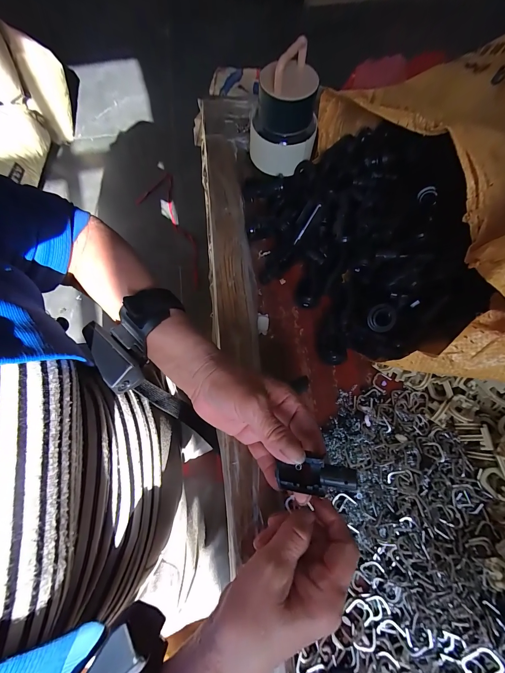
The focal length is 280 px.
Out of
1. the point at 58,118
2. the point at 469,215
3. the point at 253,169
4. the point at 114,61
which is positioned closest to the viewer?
the point at 469,215

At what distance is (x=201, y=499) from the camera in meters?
0.381

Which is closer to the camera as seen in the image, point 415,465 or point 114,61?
point 415,465

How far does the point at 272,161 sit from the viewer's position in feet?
1.107

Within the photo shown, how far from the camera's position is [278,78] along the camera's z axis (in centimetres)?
27.7

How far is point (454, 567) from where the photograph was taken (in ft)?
0.731

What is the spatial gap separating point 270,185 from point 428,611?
1.466 ft

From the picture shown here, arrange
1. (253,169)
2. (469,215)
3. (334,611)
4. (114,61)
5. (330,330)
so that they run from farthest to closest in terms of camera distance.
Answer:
(114,61) > (253,169) > (330,330) > (469,215) > (334,611)

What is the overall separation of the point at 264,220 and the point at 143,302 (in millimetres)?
188

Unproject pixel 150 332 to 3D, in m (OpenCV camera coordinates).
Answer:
(-0.086, -0.004, 0.237)

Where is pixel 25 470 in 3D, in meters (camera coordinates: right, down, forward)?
(-0.127, 0.075, 0.157)

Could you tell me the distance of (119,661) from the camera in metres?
0.182

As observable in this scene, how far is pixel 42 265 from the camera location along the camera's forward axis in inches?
9.01

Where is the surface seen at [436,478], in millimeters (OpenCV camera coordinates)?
(166, 128, 253)

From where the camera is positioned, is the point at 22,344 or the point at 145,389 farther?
the point at 145,389

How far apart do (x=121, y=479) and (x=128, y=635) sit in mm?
105

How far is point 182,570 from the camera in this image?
316mm

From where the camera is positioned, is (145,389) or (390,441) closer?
(390,441)

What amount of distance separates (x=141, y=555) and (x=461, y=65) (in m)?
0.657

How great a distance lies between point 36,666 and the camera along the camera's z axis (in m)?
0.139

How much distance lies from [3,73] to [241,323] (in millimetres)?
1753

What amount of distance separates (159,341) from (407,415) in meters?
0.251

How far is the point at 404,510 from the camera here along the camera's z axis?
241 mm
